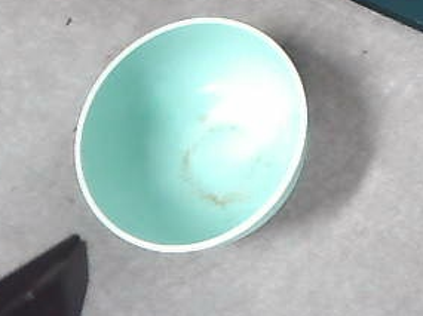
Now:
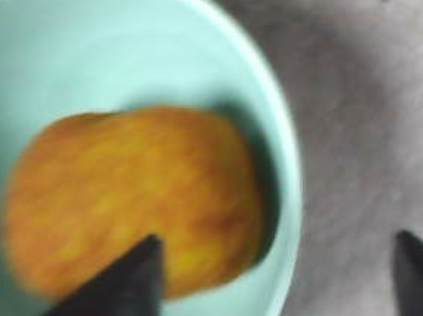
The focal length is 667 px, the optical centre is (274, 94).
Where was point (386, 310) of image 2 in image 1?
[353, 215]
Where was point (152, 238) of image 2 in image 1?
on the gripper
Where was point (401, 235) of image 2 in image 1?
on the gripper
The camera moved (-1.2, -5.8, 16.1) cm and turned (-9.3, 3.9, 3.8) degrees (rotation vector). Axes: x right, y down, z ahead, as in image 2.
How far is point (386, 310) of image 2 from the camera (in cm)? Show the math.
Match in image 1: (353, 215)
Lens distortion: small
With the camera's turn undone = (353, 215) rotated by (9.3, -3.9, -3.8) degrees = (310, 101)
Shift in y = 101 - 310 = -209 px
Pixels from centre = 101 - 94 = 7 px
Depth = (focal length * move down - pixels from centre * move ahead) / shift = (667 * (-5.8) - 7 * 16.1) / (-209) = (-3868.6 - 112.7) / (-209) = -3981.3 / (-209) = 19.0 cm
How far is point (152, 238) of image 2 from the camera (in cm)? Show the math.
Match in image 1: it moves with the camera, so can't triangulate
Estimated depth ≈ 11.9 cm
